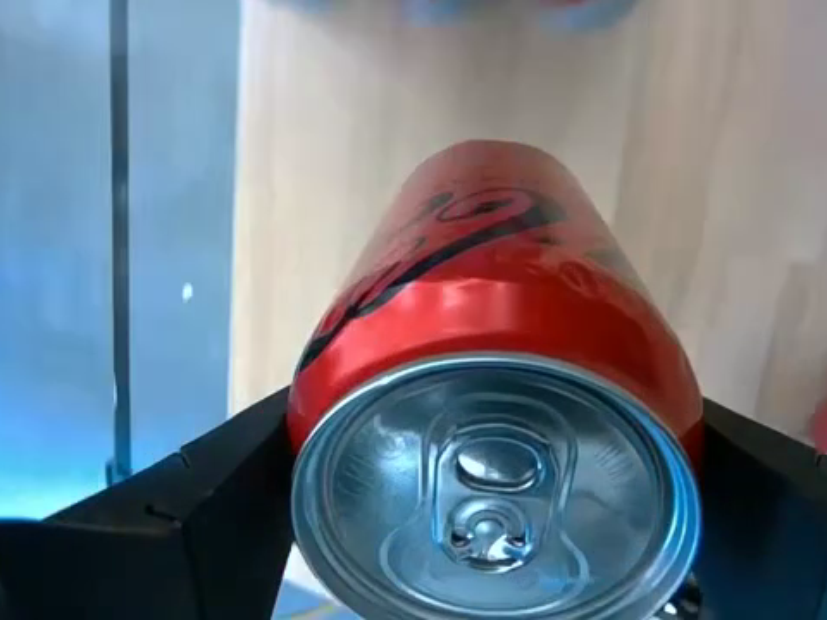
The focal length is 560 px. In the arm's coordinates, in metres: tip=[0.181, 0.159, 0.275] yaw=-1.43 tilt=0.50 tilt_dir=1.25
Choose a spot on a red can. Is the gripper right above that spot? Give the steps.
Red can: at (495, 381)
Spot straight below the gripper: (484, 412)
Error right in the image ≈ 0.015 m
Error up in the image ≈ 0.016 m
Image right, in the arm's axes = (cos(yaw), sin(yaw)) = (cos(-1.43), sin(-1.43)) = (0.140, -0.990)
Image up, in the arm's axes = (-sin(yaw), cos(yaw)) = (0.990, 0.140)
Move = error right * image right + error up * image up = 0.015 * (0.140, -0.990) + 0.016 * (0.990, 0.140) = (0.018, -0.013) m
New position = tip + move = (0.181, 0.159) + (0.018, -0.013) = (0.199, 0.146) m
Length of the move = sqrt(0.018^2 + (-0.013)^2) = 0.022 m
Lined up (within 0.02 m)? 0.022 >= 0.02, so no
